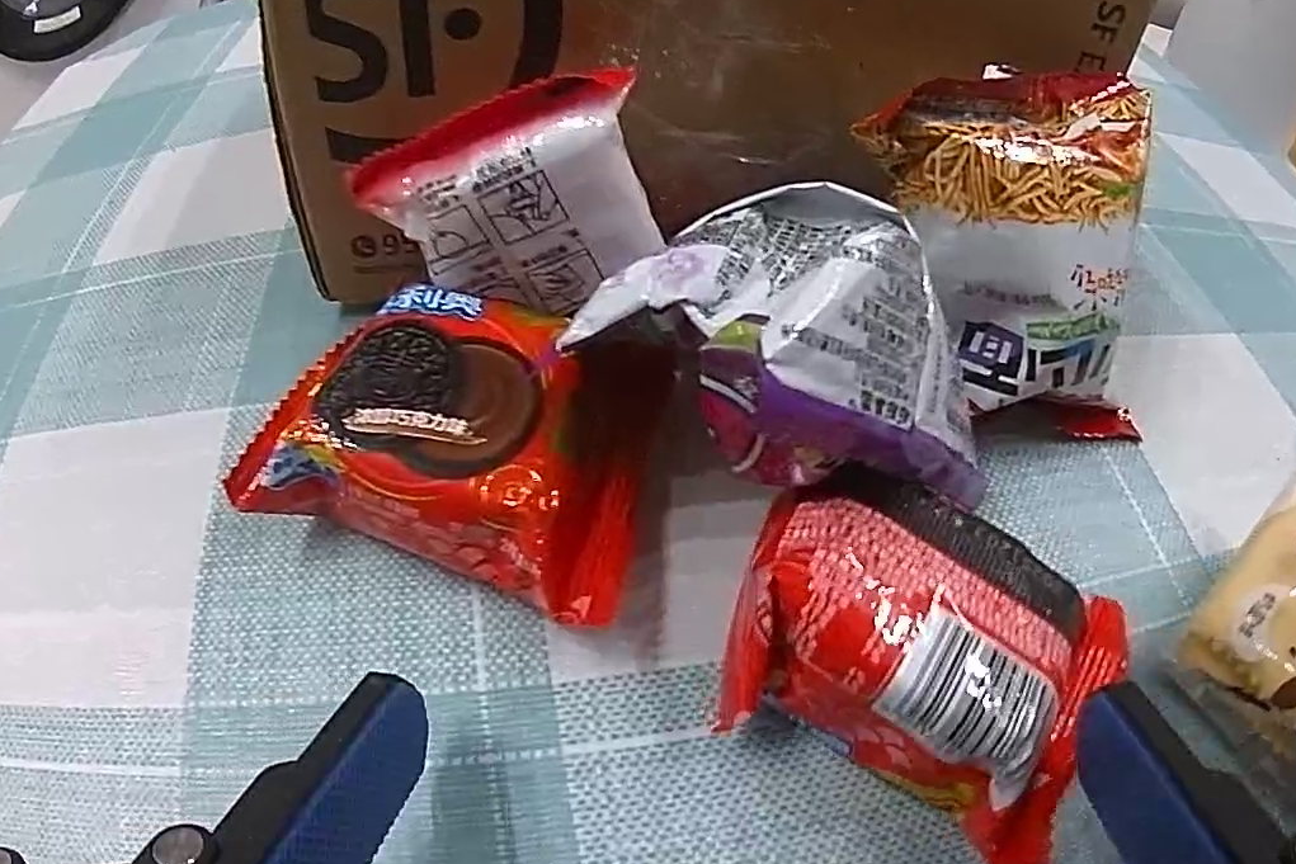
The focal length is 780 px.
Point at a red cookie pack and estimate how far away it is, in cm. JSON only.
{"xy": [895, 621], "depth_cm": 13.9}
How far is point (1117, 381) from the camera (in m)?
0.255
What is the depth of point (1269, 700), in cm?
14.2
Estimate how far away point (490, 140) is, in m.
0.167
